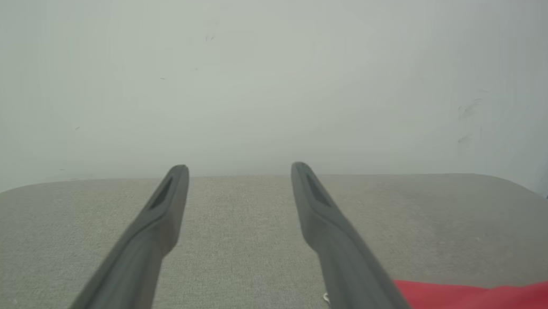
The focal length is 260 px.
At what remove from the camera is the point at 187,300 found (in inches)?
10.39

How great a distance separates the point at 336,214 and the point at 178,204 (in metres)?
0.051

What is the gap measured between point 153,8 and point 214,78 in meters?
0.189

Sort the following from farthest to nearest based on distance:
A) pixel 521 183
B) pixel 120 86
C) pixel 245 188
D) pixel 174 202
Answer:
1. pixel 521 183
2. pixel 120 86
3. pixel 245 188
4. pixel 174 202

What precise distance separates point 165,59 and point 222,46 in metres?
0.133

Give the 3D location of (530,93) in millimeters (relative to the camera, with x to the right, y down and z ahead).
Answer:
(781, -184, 818)

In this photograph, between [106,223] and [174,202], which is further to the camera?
[106,223]

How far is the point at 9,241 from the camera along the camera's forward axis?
0.309 metres

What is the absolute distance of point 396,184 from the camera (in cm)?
53.8

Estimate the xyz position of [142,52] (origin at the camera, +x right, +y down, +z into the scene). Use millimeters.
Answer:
(-290, -226, 549)

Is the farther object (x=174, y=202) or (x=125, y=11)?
(x=125, y=11)

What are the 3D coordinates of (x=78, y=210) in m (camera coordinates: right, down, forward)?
(-0.304, 0.088, 0.377)

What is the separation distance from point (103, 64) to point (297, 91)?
0.451 metres

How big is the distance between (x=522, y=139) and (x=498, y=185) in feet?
1.515

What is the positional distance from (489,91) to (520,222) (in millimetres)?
484

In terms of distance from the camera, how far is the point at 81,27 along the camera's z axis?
504 millimetres

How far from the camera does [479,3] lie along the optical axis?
666mm

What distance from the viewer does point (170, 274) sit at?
0.947ft

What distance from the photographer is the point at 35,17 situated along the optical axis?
0.476 metres

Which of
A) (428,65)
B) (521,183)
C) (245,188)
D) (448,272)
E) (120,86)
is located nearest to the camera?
(448,272)

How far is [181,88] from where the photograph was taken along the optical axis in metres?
0.598

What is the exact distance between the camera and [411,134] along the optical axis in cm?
78.2

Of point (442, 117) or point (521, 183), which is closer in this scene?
point (442, 117)
